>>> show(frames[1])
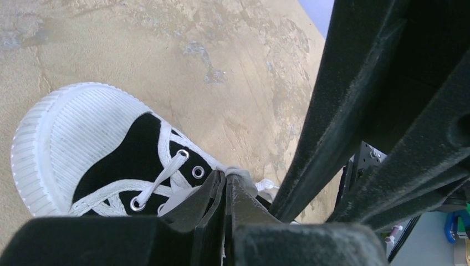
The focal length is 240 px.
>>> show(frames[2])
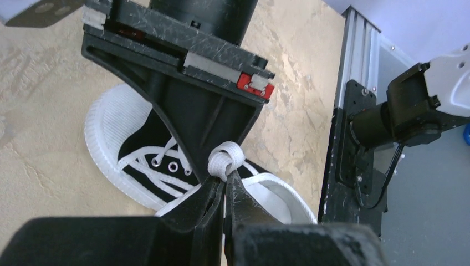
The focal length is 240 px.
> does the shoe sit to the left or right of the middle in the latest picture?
Left
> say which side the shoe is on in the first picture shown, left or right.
Left
